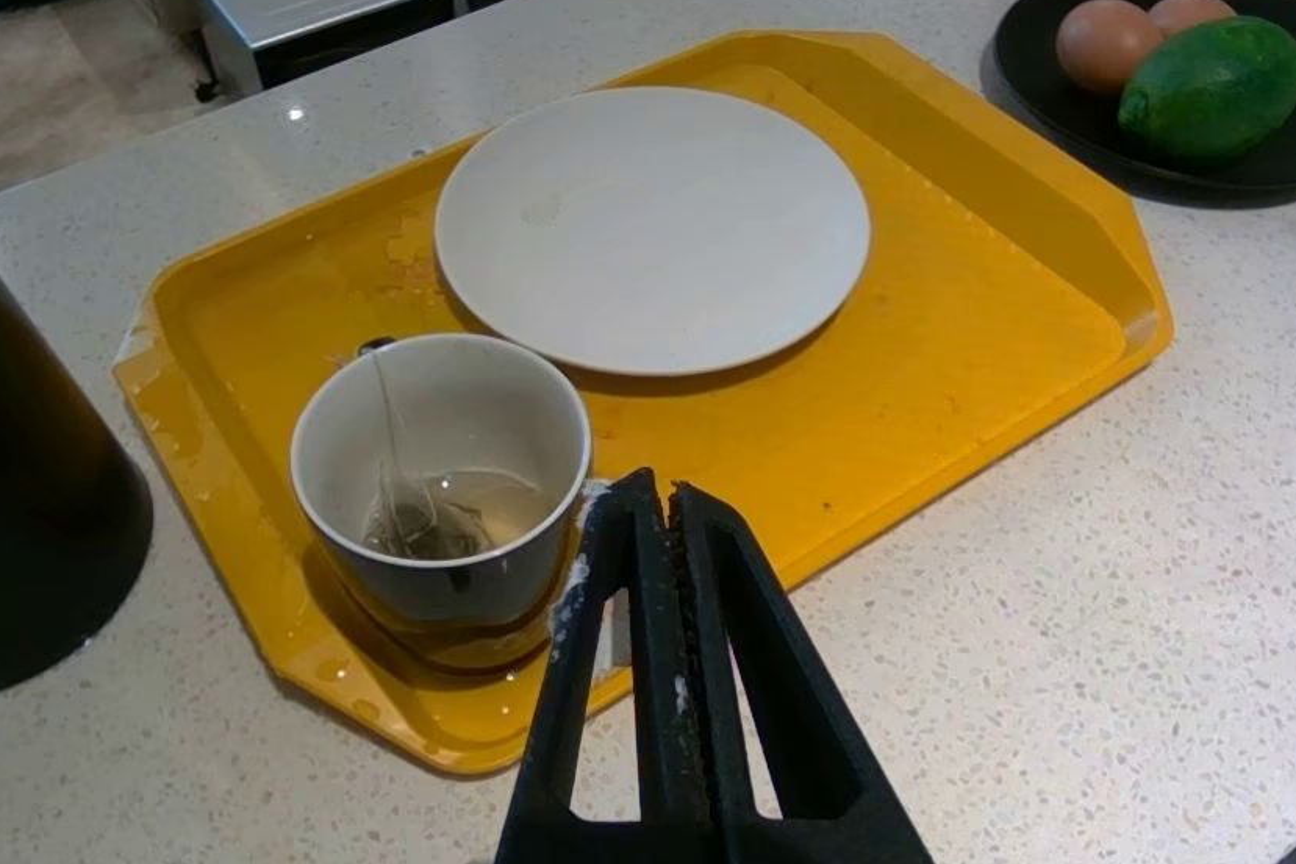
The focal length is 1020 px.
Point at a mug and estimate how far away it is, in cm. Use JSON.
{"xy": [488, 405], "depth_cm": 33.9}
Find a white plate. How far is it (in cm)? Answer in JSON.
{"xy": [649, 210], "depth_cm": 49.3}
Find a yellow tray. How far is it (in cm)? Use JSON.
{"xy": [1002, 316], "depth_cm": 46.4}
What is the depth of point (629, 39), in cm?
59.0
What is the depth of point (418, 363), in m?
0.33
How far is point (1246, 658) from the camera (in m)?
0.37
